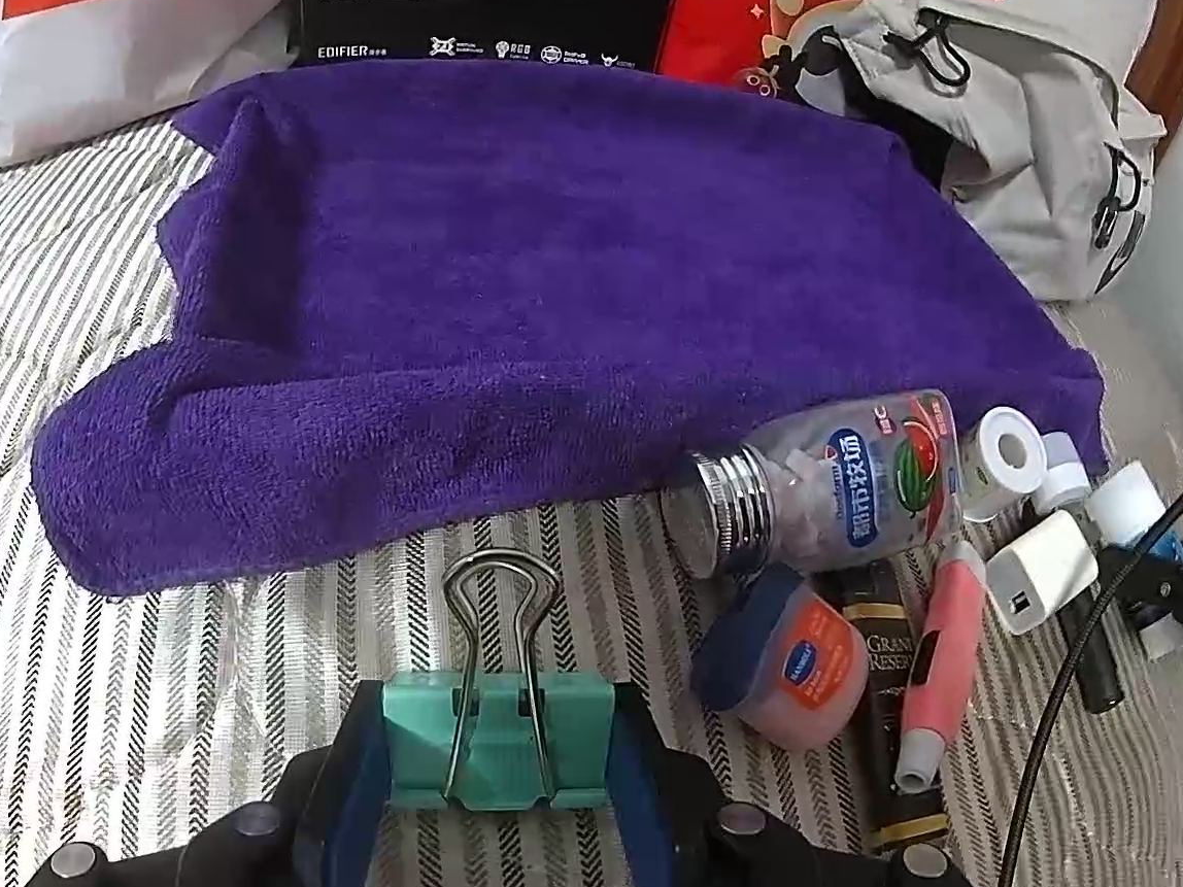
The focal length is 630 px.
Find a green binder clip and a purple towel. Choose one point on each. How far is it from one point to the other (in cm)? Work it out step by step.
Green binder clip: at (475, 741), depth ≈ 11.0 cm
Purple towel: at (464, 290), depth ≈ 18.4 cm
Offset across the image ≈ 11.3 cm
Depth offset = 18.4 − 11.0 = 7.4 cm
Total distance = √(offset across the image² + depth offset²) = √(11.3² + 7.4²) = 13.5 cm
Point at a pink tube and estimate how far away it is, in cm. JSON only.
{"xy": [945, 657], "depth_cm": 12.1}
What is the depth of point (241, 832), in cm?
7.0
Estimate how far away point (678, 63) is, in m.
0.290
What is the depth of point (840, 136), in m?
0.260
